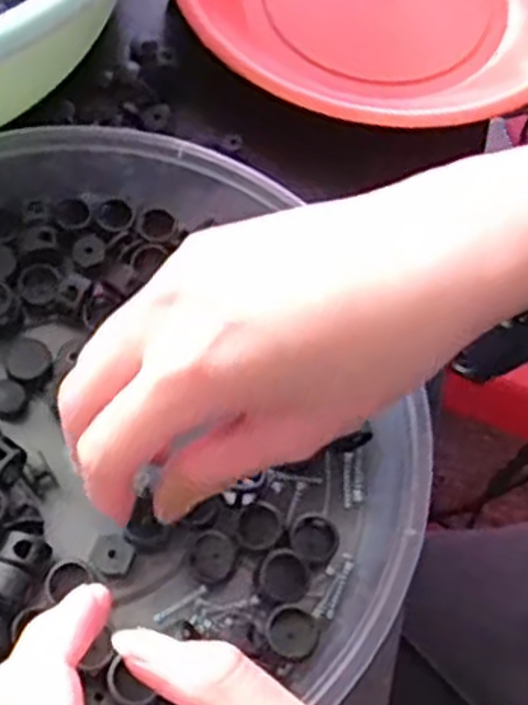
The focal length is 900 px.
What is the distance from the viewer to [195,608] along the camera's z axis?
0.972 ft

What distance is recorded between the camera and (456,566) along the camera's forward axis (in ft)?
1.592

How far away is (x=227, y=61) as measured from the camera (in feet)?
1.236

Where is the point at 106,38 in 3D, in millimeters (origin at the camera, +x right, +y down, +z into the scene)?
(-72, -143, 402)

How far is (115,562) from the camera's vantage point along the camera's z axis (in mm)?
295

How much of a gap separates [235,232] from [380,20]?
0.215 m

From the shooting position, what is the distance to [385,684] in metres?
0.300

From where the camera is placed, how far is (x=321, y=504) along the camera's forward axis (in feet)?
1.043

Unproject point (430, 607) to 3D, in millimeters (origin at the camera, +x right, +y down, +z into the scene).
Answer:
(83, 128, 459)

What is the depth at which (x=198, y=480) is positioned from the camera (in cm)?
27.3

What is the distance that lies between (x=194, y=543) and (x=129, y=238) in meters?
0.122

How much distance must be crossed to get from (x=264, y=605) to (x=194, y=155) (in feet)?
0.546

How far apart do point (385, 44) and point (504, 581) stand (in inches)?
10.91

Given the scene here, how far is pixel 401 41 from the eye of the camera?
42.8cm

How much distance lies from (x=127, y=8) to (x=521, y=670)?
36.9 cm

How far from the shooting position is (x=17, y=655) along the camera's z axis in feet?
0.730

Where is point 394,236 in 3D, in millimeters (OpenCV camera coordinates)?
(36, -32, 250)

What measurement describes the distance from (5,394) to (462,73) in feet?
0.833
